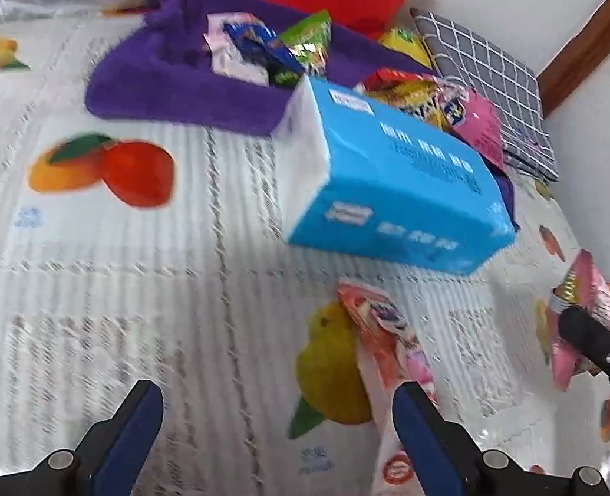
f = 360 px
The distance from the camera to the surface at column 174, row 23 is 20.4cm.
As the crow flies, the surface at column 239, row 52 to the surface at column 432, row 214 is 17.8cm.
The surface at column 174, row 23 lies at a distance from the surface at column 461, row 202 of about 21.8cm.
